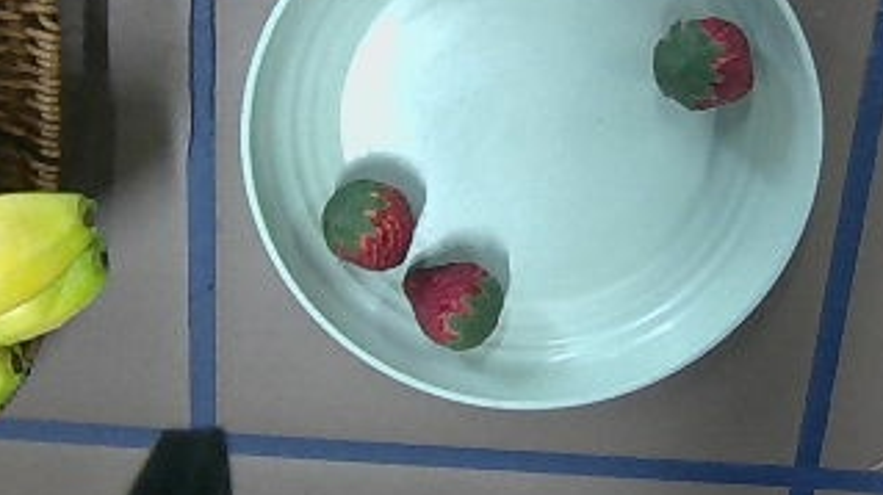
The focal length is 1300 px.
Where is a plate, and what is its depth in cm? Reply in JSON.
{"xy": [452, 53], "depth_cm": 44.9}
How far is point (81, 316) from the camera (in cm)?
49.0
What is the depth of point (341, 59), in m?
0.445
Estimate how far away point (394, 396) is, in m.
0.503
